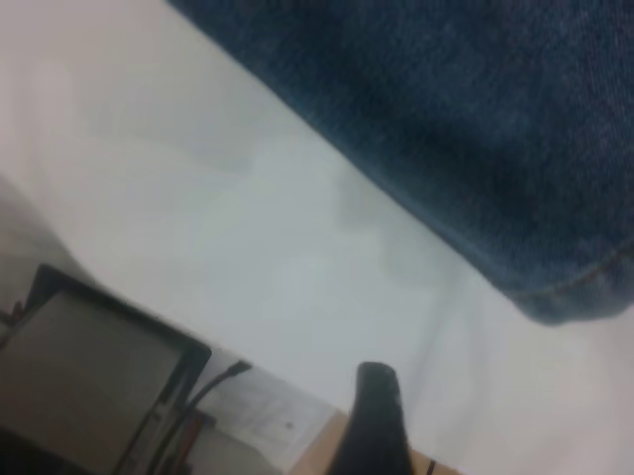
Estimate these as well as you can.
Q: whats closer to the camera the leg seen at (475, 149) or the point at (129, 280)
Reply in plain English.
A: That would be the leg seen at (475, 149).
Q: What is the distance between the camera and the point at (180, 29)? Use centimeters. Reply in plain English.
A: The point at (180, 29) sits about 18.0 cm away.
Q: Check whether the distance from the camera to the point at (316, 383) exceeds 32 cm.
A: No.
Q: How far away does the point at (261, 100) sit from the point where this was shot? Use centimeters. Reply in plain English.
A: Roughly 18.7 cm from the viewpoint.
